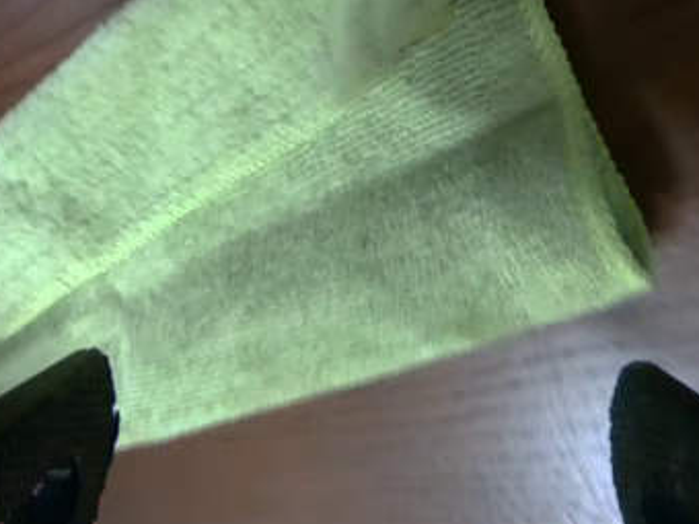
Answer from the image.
How far does the arm still need to advance before the fingertips are even with the green cloth at (295, 196)? Use centimeters.
Answer:
The axial distance from the jaws to the green cloth at (295, 196) is 7.8 centimeters.
Compared with the jaws, is the green cloth at (295, 196) on the left or the right?
Answer:
Relative to the end effector, the green cloth at (295, 196) falls on the left.
